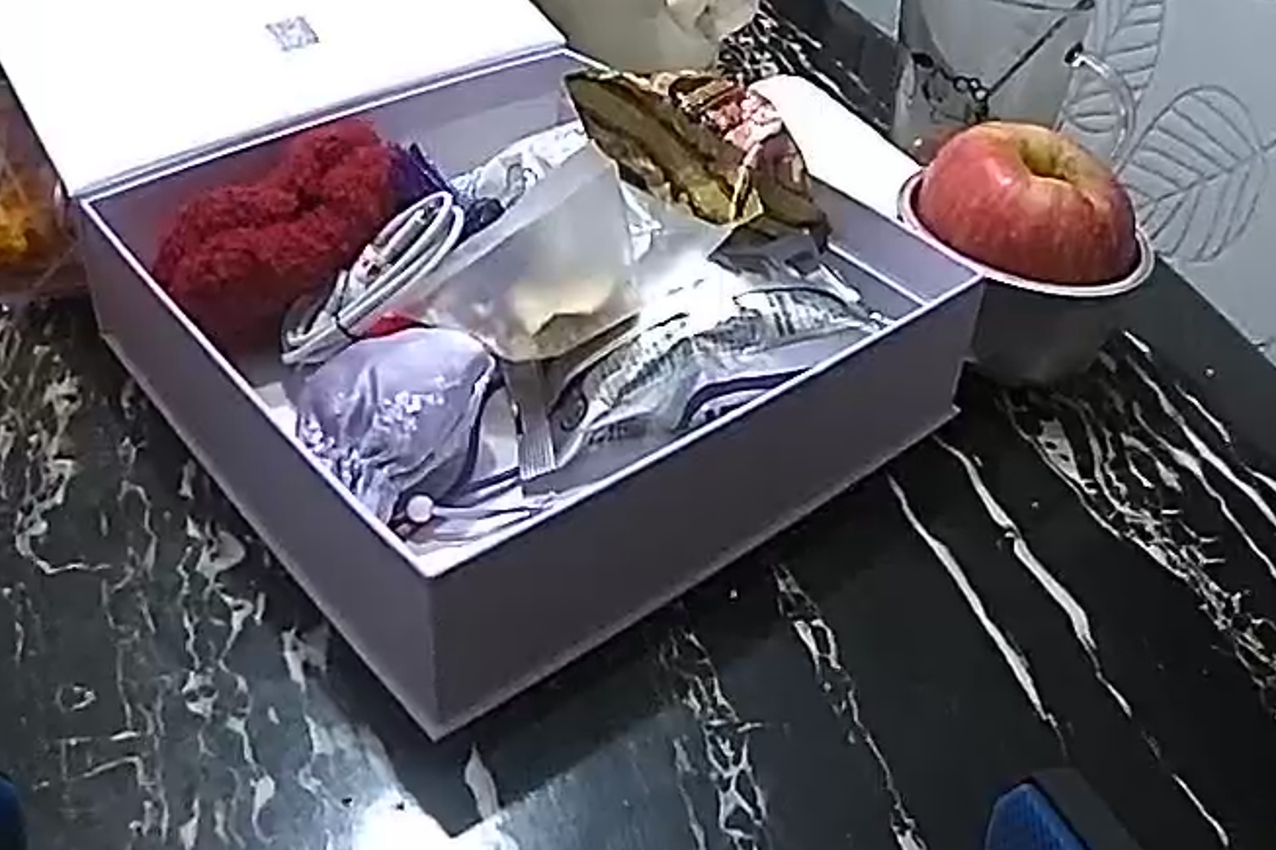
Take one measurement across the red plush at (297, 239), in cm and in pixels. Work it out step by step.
Real size ≈ 4.7 cm
Endpoints: (236, 182), (335, 274)
Apparent size = √((335 − 236)² + (274 − 182)²) = 135 px
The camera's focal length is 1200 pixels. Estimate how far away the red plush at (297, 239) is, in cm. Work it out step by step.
Distance from the camera = focal length × real size / apparent size = 1200 × 4.7 / 135 = 41.8 cm
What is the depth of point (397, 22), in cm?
48.0
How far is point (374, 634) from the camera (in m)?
0.307
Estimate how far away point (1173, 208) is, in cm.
58.0
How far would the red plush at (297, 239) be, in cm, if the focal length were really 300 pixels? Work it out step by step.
Distance from the camera = focal length × real size / apparent size = 300 × 4.7 / 135 = 10.4 cm
